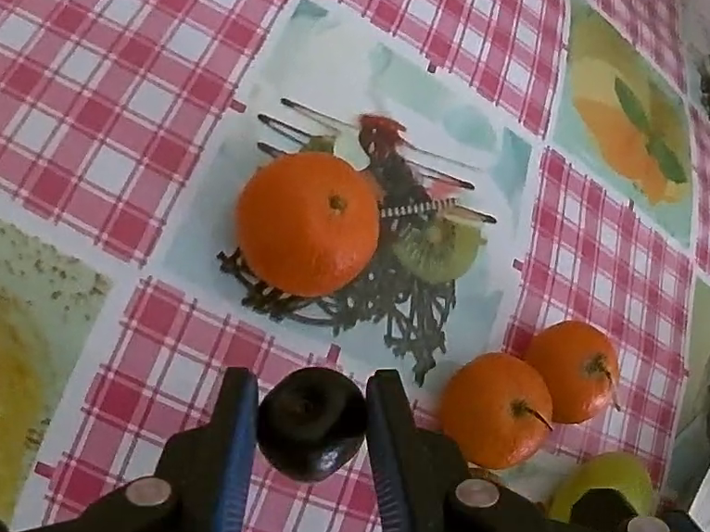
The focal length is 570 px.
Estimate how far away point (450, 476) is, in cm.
8.2
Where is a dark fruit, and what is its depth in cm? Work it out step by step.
Position in the image: (312, 416)
Opposite edges: (267, 460), (356, 386)
Apparent size = sqrt((356 - 267)^2 + (460 - 386)^2) = 116 px
Physical size: about 2.6 cm
Depth = focal length * physical size / apparent size = 570 * 2.6 / 116 = 12.8 cm
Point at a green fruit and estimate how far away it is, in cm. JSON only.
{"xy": [616, 471], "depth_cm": 17.0}
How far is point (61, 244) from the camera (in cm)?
14.9
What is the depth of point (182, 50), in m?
0.18
